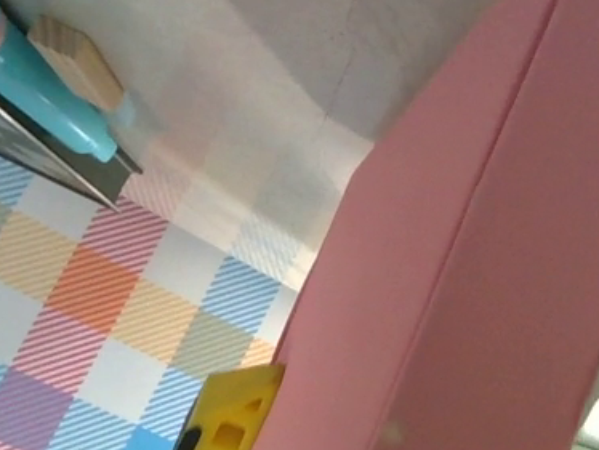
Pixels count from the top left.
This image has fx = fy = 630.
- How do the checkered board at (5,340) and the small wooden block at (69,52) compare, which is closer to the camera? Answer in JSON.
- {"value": "small wooden block"}
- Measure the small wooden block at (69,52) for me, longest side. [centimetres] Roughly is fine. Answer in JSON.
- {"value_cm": 7}
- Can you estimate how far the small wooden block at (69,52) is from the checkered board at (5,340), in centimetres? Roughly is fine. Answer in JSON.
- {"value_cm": 56}
